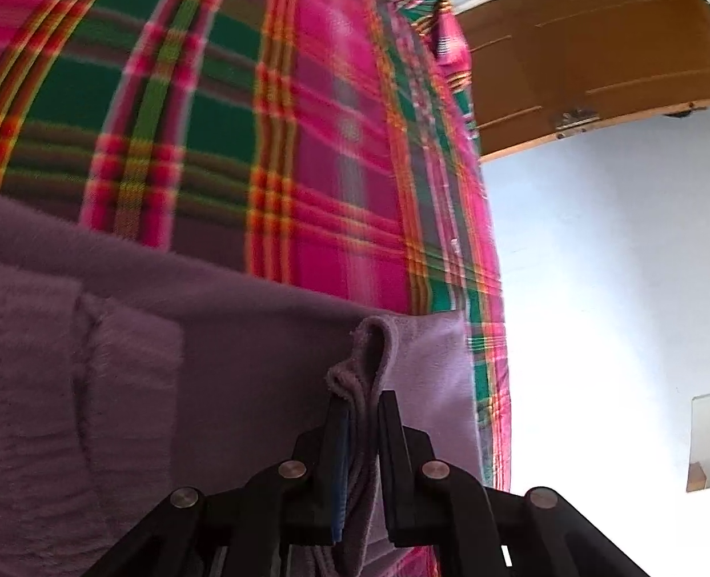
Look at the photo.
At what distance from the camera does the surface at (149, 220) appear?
11.9 centimetres.

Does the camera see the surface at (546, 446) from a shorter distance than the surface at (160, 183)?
No.

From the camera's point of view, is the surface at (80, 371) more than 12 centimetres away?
No.

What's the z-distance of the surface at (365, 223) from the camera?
22.5 centimetres.

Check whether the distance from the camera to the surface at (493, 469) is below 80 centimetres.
Yes.

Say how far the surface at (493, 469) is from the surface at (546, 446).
117.6 centimetres.

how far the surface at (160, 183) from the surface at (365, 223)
13.3 centimetres.

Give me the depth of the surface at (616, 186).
107.5 centimetres.

